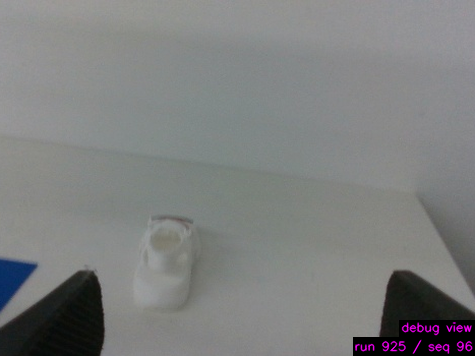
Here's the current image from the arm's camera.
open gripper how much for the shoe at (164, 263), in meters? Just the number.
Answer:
0.046
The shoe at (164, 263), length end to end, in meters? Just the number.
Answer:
0.082
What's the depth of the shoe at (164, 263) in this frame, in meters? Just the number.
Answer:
0.373
